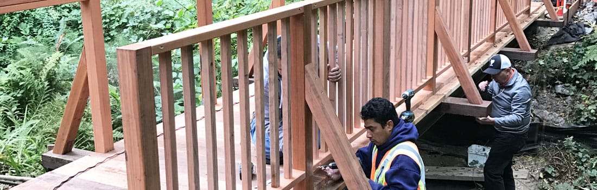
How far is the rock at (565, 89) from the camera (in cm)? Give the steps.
Edge pixels: (554, 88), (573, 91)
True size ≈ 33.9 cm
Size in the image = √((573 - 554)² + (91 - 88)²) = 19 px
Focal length ≈ 620 px
Distance = focal length · true size / size in the image = 620 · 33.9 / 19 = 1106.2 cm
